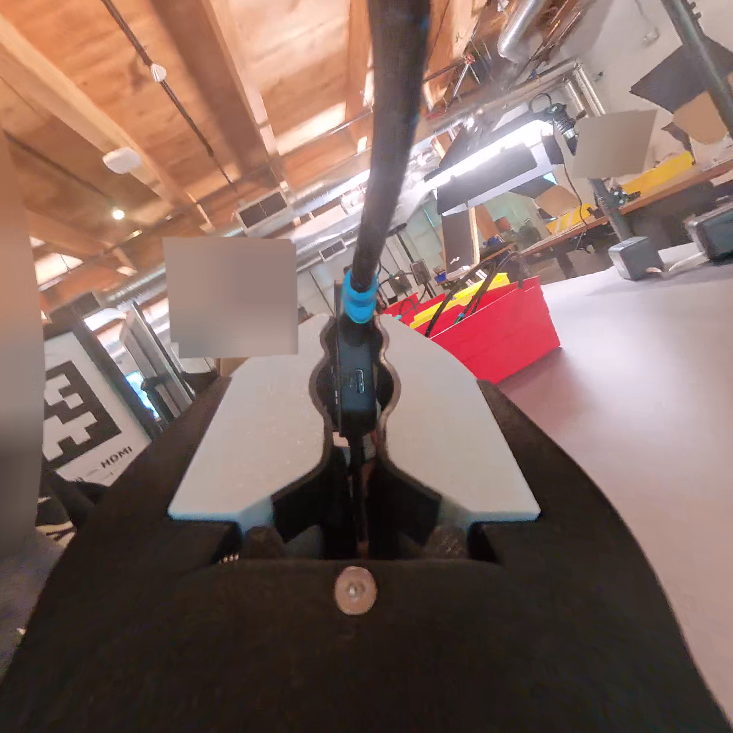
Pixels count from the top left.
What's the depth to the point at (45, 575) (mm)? 254 mm
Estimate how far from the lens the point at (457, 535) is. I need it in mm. 63 mm
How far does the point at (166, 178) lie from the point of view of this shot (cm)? 368.3 cm
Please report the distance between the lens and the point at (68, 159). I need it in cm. 309.3 cm
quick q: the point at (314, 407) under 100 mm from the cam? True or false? true
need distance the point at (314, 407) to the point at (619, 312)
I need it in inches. 22.5 in
